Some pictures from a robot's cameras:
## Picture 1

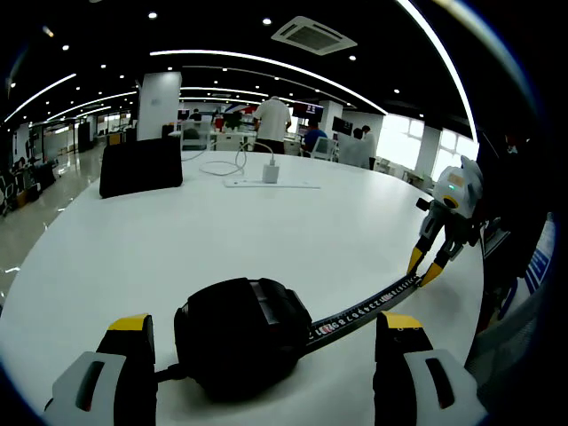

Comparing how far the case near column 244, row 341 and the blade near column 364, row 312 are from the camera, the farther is the blade.
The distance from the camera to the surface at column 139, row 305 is 14.2 centimetres.
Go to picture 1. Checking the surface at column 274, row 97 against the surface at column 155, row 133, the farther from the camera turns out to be the surface at column 155, row 133.
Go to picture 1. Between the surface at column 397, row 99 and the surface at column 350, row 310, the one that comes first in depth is the surface at column 350, row 310.
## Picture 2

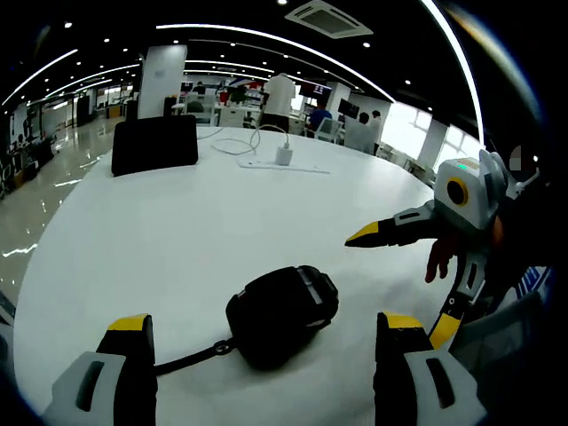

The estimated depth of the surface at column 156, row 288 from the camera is 17.1 centimetres.
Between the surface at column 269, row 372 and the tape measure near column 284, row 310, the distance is 8.6 centimetres.
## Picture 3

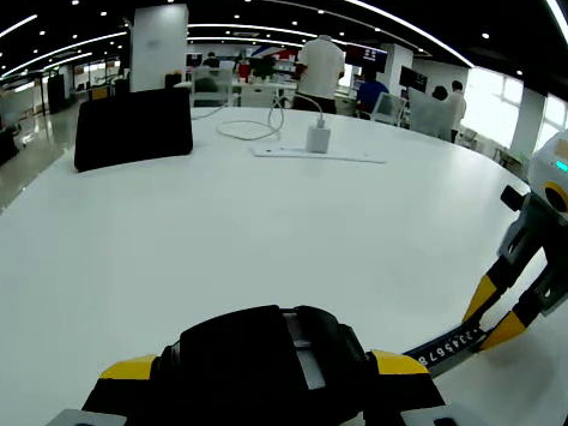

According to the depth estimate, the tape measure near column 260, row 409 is 5.1 centimetres from the camera.
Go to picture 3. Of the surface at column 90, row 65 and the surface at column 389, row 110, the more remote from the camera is the surface at column 90, row 65.
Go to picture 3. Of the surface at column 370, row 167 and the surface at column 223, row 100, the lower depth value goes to the surface at column 370, row 167.
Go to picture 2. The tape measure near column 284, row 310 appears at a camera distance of 10.8 centimetres.
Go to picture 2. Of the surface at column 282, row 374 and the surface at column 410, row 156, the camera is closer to the surface at column 282, row 374.
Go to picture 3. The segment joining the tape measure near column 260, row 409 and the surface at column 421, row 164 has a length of 68.1 centimetres.
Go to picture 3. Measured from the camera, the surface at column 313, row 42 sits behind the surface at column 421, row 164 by 191.7 centimetres.
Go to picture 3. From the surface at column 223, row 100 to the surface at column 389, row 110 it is 191.3 centimetres.
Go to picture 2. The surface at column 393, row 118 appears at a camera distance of 436.6 centimetres.
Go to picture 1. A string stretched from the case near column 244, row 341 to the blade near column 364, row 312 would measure 15.4 centimetres.
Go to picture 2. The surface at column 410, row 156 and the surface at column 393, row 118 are 139.6 centimetres apart.
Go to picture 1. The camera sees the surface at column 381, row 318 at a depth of 8.7 centimetres.
